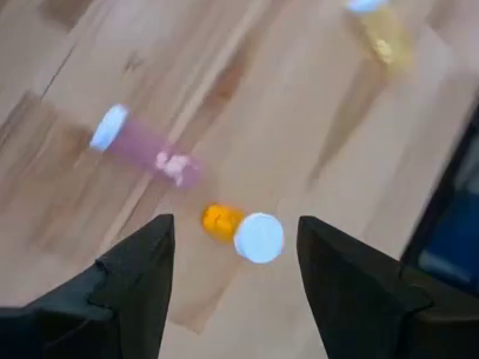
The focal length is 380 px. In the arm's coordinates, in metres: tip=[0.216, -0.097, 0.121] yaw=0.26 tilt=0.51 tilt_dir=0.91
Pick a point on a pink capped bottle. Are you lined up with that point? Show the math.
Pink capped bottle: at (144, 148)
Going straight down, the gripper lands at: (134, 188)
Offset right in the image ≈ 0.006 m
Offset up in the image ≈ 0.025 m
Image right, in the arm's axes = (cos(yaw), sin(yaw)) = (cos(0.26), sin(0.26)) = (0.966, 0.257)
Image up, in the arm's axes = (-sin(yaw), cos(yaw)) = (-0.257, 0.966)
Move = offset right × image right + offset up × image up = 0.006 × (0.966, 0.257) + 0.025 × (-0.257, 0.966) = (-0.001, 0.026) m
New position = tip + move = (0.216, -0.097) + (-0.001, 0.026) = (0.215, -0.071) m
Length of the move = √((-0.001)² + 0.026²) = 0.026 m
Lined up (within 0.02 m)? 0.026 ≥ 0.02, so no
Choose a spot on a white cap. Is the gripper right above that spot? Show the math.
White cap: at (239, 232)
Going straight down, the gripper lands at: (134, 188)
Offset right in the image ≈ 0.041 m
Offset up in the image ≈ -0.019 m
Image right, in the arm's axes = (cos(yaw), sin(yaw)) = (cos(0.26), sin(0.26)) = (0.966, 0.257)
Image up, in the arm's axes = (-sin(yaw), cos(yaw)) = (-0.257, 0.966)
Move = offset right × image right + offset up × image up = 0.041 × (0.966, 0.257) + (-0.019) × (-0.257, 0.966) = (0.044, -0.008) m
New position = tip + move = (0.216, -0.097) + (0.044, -0.008) = (0.260, -0.105) m
Length of the move = √(0.044² + (-0.008)²) = 0.045 m
Lined up (within 0.02 m)? 0.045 ≥ 0.02, so no
